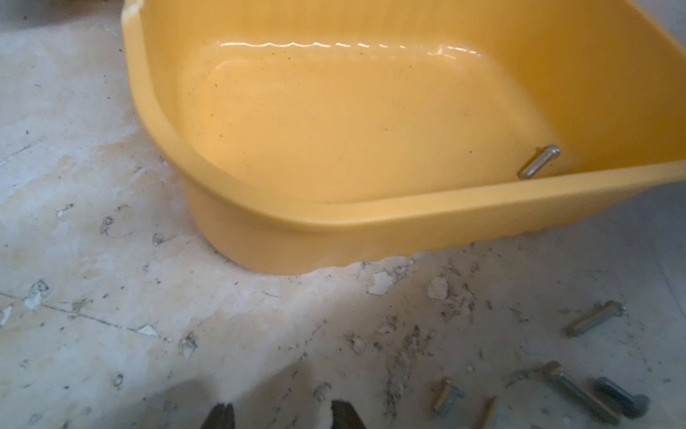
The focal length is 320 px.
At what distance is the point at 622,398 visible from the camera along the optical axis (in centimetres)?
15.6

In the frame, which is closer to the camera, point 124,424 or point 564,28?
point 124,424

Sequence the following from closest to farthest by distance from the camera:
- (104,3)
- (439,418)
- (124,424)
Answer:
(124,424)
(439,418)
(104,3)

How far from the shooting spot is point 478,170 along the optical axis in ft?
0.657

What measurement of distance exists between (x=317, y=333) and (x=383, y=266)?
45 mm

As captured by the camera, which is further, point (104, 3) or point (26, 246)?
point (104, 3)

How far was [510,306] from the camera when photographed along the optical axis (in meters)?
0.166

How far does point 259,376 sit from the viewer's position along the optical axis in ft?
0.367

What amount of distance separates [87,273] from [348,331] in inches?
4.19

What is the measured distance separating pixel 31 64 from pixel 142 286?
13.1cm

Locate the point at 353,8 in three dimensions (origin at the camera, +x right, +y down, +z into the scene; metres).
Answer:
(0.004, -0.114, 0.202)

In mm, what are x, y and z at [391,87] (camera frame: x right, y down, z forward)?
(28, -74, 213)

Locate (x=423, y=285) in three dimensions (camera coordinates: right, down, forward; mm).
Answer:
(36, 32, 156)

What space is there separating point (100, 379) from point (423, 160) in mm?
178

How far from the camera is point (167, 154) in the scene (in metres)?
0.070

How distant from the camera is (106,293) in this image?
0.352 feet

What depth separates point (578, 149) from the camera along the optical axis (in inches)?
8.47

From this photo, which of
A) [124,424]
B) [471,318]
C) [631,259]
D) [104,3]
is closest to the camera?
[124,424]

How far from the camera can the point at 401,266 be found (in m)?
0.156

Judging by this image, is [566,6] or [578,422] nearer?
[578,422]

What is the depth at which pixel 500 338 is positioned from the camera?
0.156m

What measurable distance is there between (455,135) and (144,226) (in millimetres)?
179
